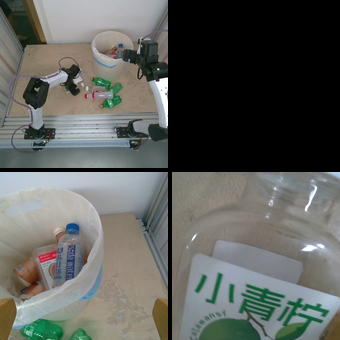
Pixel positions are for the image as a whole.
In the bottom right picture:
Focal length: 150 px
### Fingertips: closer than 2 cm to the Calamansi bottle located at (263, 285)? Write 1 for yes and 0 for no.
0

